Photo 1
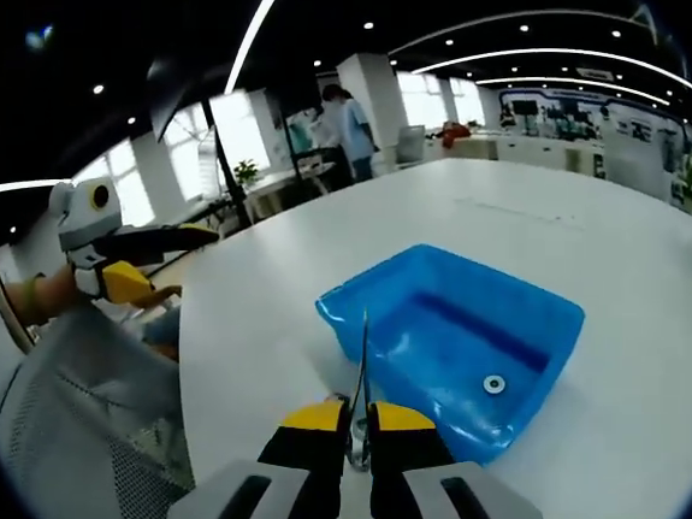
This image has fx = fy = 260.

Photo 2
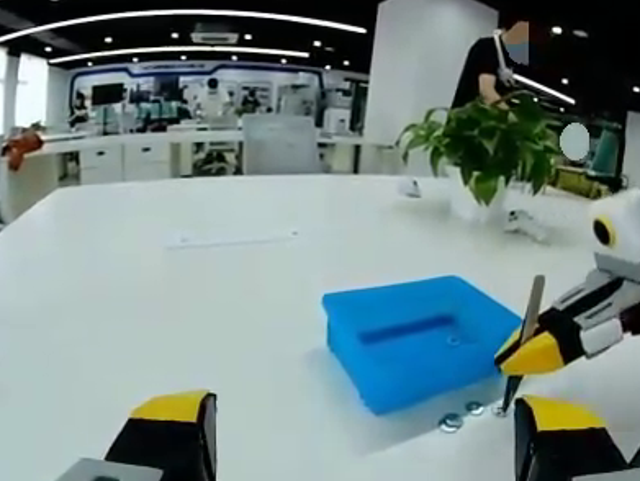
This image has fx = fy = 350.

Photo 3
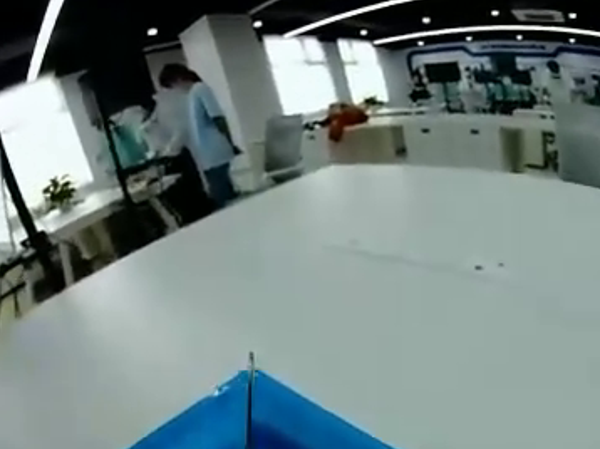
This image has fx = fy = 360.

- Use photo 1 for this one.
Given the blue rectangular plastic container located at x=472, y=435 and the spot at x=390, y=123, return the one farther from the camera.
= spot at x=390, y=123
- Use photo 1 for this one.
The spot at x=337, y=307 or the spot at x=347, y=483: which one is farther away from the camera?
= spot at x=337, y=307
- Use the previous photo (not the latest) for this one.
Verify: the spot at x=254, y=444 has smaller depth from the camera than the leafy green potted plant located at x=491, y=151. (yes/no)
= Yes.
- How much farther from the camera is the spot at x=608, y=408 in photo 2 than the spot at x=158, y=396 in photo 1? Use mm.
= 35
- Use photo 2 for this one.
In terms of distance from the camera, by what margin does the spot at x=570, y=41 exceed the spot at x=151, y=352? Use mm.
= 2543
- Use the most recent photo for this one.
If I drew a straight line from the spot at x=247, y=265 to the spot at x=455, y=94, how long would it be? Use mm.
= 5030
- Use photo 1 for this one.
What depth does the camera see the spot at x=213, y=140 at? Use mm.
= 645
